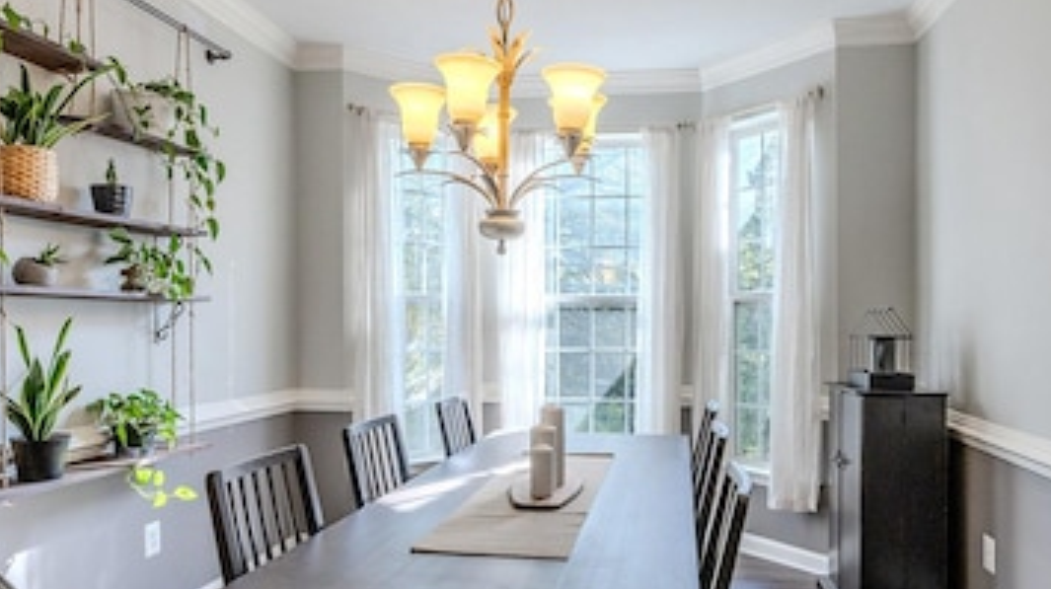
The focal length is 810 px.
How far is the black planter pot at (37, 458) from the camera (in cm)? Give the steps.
Endpoints: (10, 446), (69, 446)
Physical span ~ 17.1 cm
Span in the image = 69 - 10 = 59 px
Depth = focal length * physical span / span in the image = 810 * 17.1 / 59 = 234.8 cm
